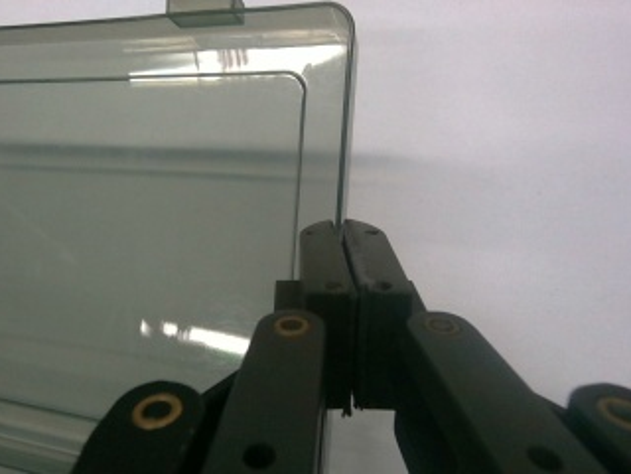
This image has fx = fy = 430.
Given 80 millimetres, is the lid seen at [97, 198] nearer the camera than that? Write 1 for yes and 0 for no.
0

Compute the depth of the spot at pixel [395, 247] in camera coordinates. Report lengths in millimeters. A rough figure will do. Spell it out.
one hundred fifty-nine millimetres

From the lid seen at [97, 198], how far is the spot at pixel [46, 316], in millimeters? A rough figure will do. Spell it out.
fifty-four millimetres

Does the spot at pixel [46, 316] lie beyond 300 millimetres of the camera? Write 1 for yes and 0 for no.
0

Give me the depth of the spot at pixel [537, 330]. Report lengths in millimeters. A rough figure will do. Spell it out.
one hundred forty-three millimetres

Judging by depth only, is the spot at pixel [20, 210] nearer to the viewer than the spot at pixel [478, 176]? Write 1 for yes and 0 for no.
0

